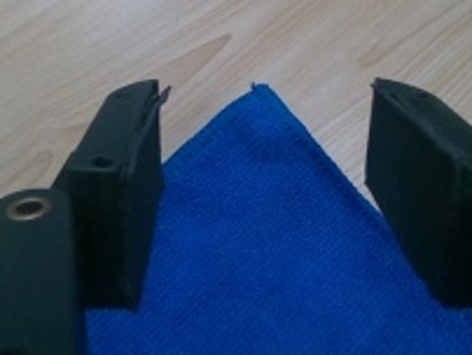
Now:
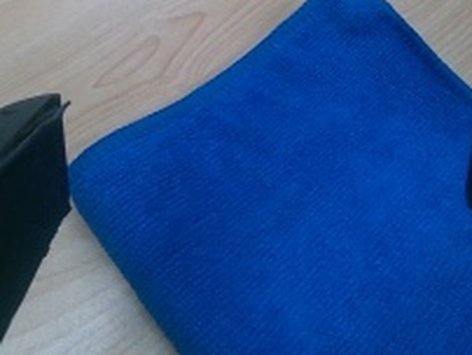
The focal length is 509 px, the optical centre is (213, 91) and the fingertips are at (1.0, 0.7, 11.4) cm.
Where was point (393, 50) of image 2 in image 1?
[309, 179]
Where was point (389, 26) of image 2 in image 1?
[304, 152]
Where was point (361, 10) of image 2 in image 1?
[273, 132]
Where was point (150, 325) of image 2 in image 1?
out of view
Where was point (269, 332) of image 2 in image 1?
out of view
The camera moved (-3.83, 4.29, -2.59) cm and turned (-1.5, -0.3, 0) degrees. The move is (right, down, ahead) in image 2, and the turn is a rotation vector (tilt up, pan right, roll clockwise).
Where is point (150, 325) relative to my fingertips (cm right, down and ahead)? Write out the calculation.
In image 1: out of view, so can't triangulate
Estimated depth ≈ 16.0 cm
Right of the camera = (x − centre x) × depth ÷ focal length = (150 − 213) × 16.0 ÷ 509 = -2.0 cm
Down from the camera = (y − centre y) × depth ÷ focal length = (325 − 91) × 16.0 ÷ 509 = 7.4 cm
Offset = (right, down, depth) − fingertips = (-2.0, 7.4, 16.0) − (1.0, 0.7, 11.4) = (-3.0, 6.7, 4.6) cm
Between the fingers? no
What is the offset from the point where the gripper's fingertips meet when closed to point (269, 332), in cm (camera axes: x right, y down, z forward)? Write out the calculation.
In image 1: out of view, so can't triangulate
Estimated depth ≈ 16.0 cm
Right of the camera = (x − centre x) × depth ÷ focal length = (269 − 213) × 16.0 ÷ 509 = 1.8 cm
Down from the camera = (y − centre y) × depth ÷ focal length = (332 − 91) × 16.0 ÷ 509 = 7.6 cm
Offset = (right, down, depth) − fingertips = (1.8, 7.6, 16.0) − (1.0, 0.7, 11.4) = (0.8, 6.9, 4.6) cm
Between the fingers? no
